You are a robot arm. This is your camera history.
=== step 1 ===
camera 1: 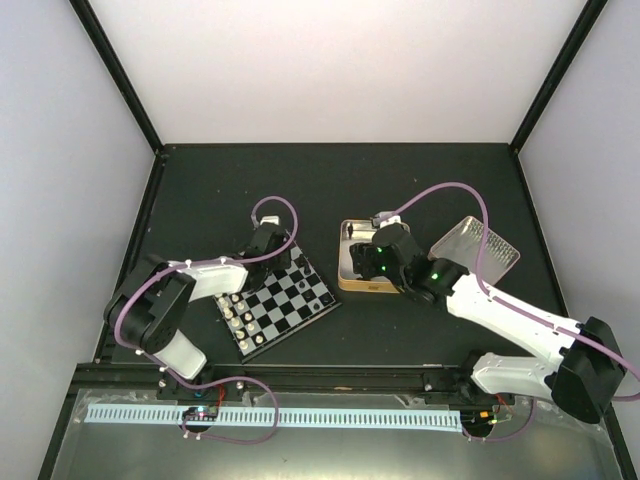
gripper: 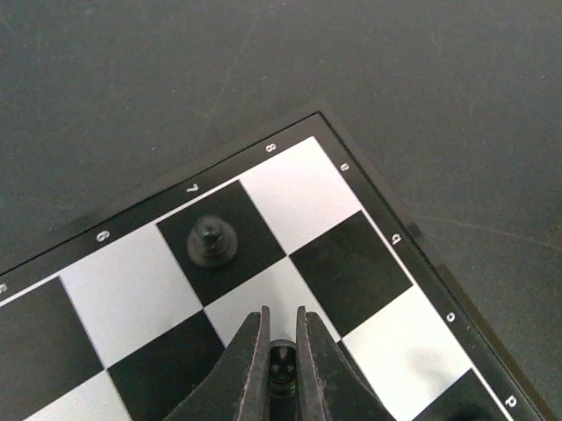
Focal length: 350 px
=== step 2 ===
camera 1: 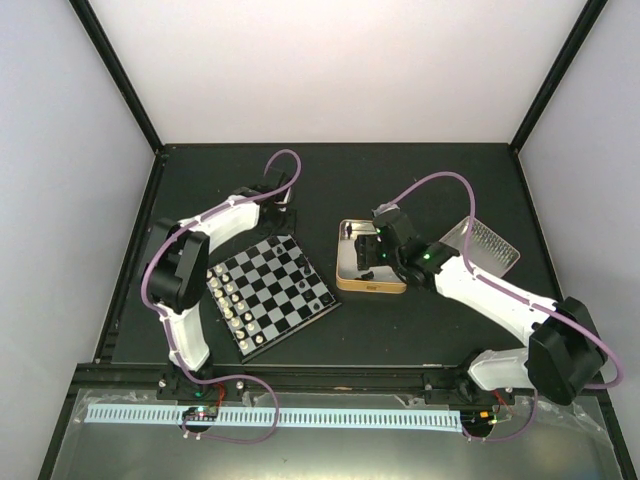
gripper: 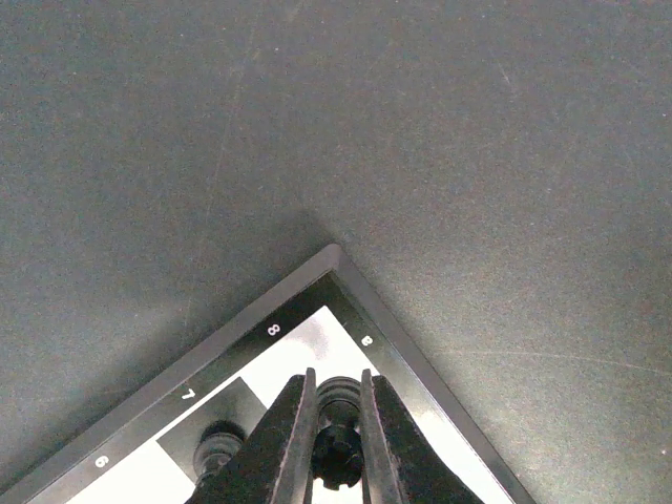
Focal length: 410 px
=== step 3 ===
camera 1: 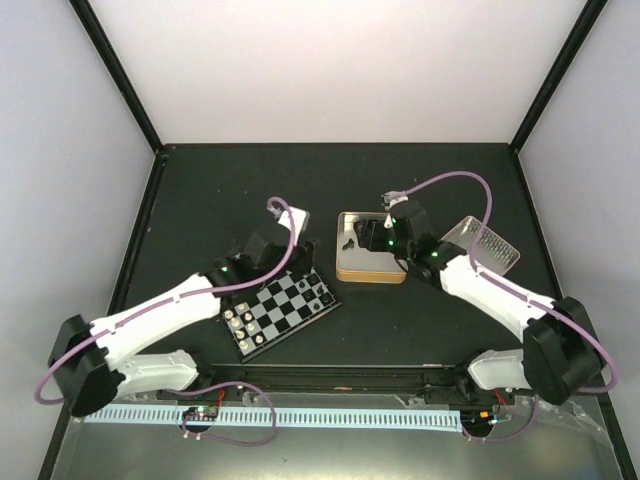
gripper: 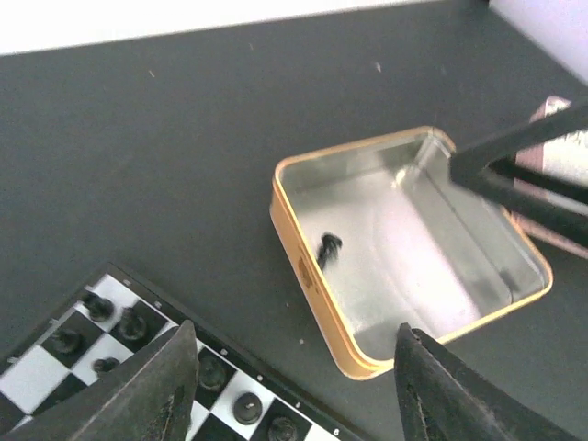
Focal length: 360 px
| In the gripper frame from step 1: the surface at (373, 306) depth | 113 millimetres. |
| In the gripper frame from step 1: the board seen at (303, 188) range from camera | 122 millimetres. |
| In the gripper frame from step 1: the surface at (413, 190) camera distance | 146 millimetres. |
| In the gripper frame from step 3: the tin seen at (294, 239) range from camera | 293 millimetres. |
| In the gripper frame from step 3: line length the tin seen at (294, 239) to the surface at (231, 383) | 116 millimetres. |
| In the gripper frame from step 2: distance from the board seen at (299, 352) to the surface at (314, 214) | 44 millimetres. |
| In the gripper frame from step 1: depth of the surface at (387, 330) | 111 millimetres. |
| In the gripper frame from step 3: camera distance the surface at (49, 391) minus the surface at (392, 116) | -213 millimetres. |
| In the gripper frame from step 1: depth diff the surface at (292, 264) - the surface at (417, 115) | -44 millimetres. |
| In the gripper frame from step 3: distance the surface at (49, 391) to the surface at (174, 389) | 218 millimetres. |
